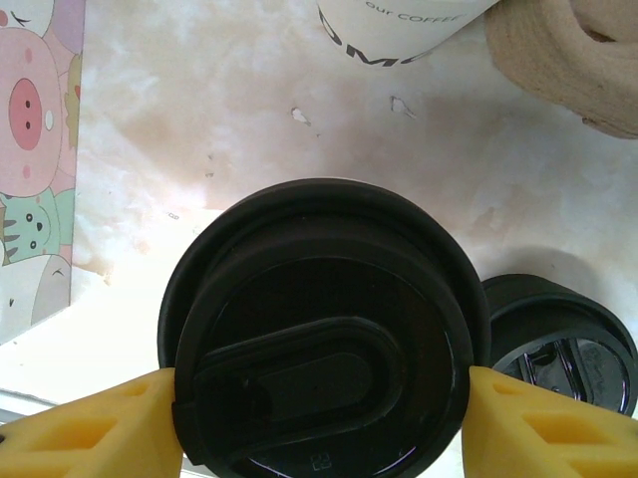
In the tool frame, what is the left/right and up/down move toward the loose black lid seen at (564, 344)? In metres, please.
Right: 0.110 m; down: 0.044 m.
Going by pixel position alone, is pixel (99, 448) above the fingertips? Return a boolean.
False.
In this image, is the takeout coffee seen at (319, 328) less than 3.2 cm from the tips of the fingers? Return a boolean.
True
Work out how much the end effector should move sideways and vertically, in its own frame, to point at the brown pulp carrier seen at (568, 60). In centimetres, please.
Right: 8.2 cm; up: 7.1 cm.
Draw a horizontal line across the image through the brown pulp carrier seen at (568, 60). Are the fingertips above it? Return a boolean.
False.
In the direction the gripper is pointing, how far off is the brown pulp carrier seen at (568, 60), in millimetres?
About 72 mm.
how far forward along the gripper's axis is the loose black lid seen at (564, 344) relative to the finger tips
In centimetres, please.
About 6.8 cm.
